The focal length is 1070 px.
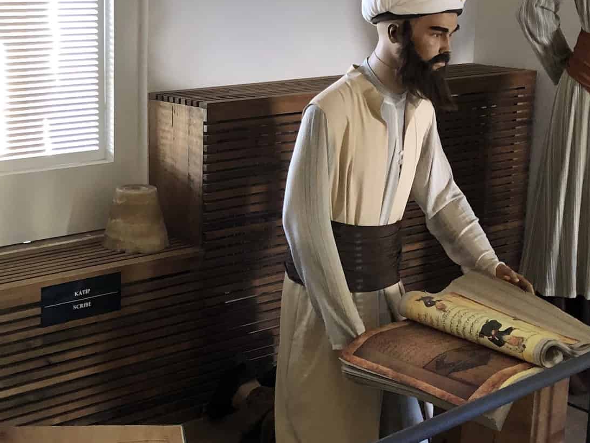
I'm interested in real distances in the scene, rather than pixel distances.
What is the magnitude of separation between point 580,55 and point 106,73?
1.52 meters

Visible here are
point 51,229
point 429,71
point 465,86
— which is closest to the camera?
point 429,71

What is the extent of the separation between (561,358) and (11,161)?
1.69 metres

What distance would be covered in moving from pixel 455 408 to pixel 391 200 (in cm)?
93

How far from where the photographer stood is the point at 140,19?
3404 millimetres

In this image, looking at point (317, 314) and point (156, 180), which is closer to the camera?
point (317, 314)

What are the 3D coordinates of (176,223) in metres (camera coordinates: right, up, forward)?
(-0.39, -0.01, 3.46)

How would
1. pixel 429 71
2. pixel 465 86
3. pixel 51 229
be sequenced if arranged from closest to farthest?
pixel 429 71, pixel 51 229, pixel 465 86

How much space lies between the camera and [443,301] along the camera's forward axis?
9.08ft

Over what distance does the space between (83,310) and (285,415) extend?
0.66 meters

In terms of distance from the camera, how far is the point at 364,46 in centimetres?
417

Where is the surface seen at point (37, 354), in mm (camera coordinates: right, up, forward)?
(-734, -379, 3003)

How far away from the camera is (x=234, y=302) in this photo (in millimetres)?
3508

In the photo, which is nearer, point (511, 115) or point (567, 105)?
point (567, 105)

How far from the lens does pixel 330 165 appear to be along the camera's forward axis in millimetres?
2764

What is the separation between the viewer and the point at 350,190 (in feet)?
9.32

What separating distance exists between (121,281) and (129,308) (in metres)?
0.10

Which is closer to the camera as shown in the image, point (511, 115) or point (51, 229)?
point (51, 229)

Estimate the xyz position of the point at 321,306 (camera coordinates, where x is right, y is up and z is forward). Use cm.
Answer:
(7, -22, 278)

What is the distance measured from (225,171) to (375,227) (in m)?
0.67

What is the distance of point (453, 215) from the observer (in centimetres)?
308

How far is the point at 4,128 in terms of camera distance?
3.16 metres

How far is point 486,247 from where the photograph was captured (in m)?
3.06
